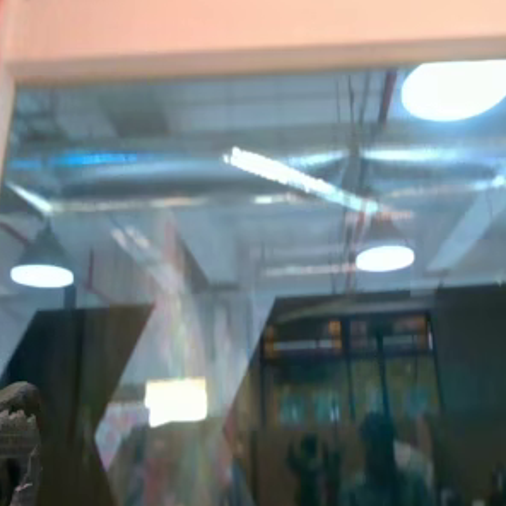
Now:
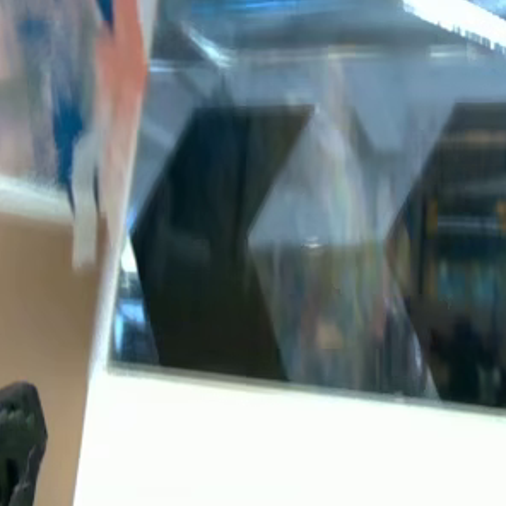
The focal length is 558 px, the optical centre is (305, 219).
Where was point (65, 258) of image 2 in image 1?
out of view
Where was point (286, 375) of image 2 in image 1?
out of view
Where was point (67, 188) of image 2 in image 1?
out of view
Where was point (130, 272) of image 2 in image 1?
out of view
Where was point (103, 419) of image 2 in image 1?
out of view
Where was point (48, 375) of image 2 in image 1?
out of view
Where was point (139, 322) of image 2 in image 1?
out of view
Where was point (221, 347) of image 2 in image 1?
out of view
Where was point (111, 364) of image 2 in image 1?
out of view
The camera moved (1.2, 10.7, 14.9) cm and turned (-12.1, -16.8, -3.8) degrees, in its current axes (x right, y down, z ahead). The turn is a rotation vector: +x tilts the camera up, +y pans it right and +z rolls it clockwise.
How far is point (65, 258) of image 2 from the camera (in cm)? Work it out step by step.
In image 1: out of view, so can't triangulate
Depth ~ 76.0 cm
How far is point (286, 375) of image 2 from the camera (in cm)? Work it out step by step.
In image 1: out of view, so can't triangulate
Depth ~ 79.1 cm
